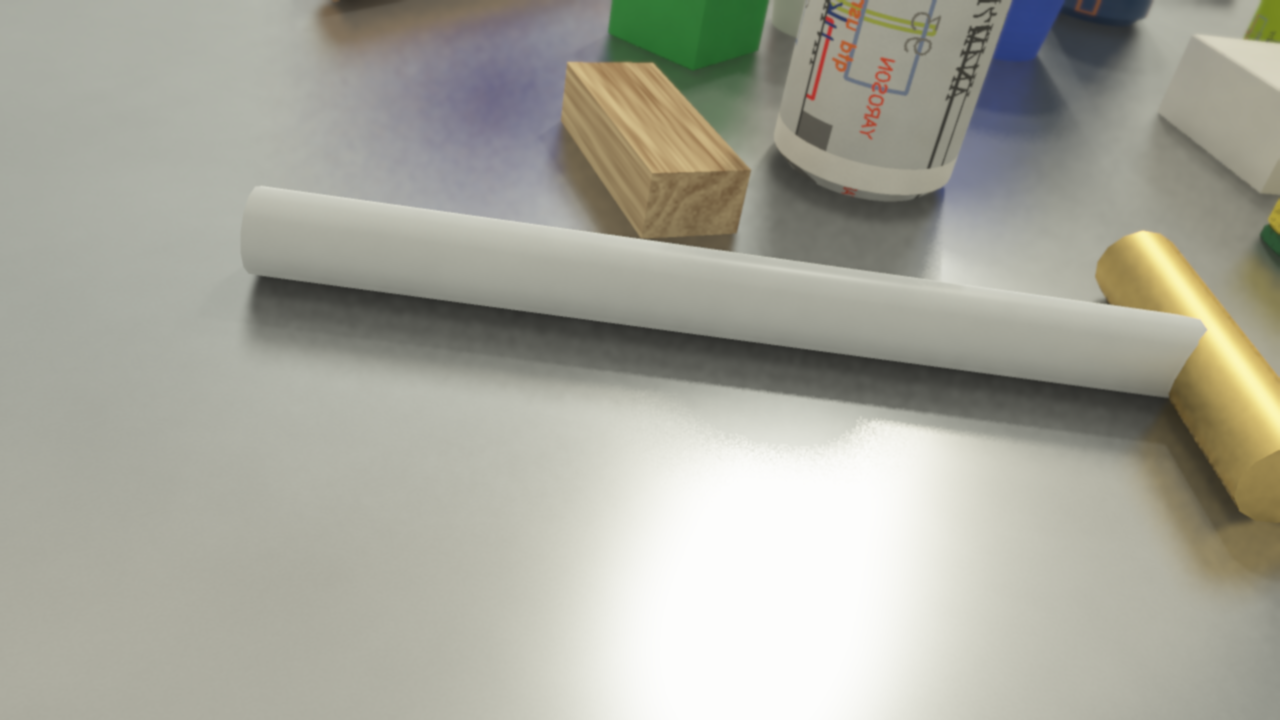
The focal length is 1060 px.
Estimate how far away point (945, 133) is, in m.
0.39
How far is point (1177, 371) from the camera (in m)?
0.30
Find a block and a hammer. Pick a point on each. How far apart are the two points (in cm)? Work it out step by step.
Block: at (653, 150), depth ≈ 35.3 cm
Hammer: at (817, 309), depth ≈ 29.5 cm
Gap across the image ≈ 7.2 cm
Depth gap = 35.3 - 29.5 = 5.8 cm
Straight-line distance = √(gap across the image² + depth gap²) = √(7.2² + 5.8²) = 9.2 cm
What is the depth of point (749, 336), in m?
0.30
